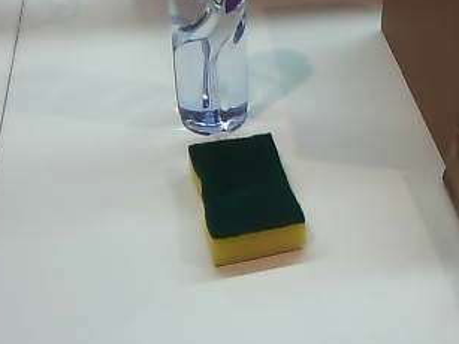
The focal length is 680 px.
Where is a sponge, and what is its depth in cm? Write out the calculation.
Pixel: (253, 211)
Edge pixels: (203, 205), (289, 186)
Apparent size = √((289 − 203)² + (205 − 186)²) = 88 px
True size ≈ 6.6 cm
Depth = focal length × true size ÷ apparent size = 680 × 6.6 ÷ 88 = 51.0 cm
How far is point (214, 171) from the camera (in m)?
0.52
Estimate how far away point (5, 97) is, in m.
0.63
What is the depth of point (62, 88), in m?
0.64
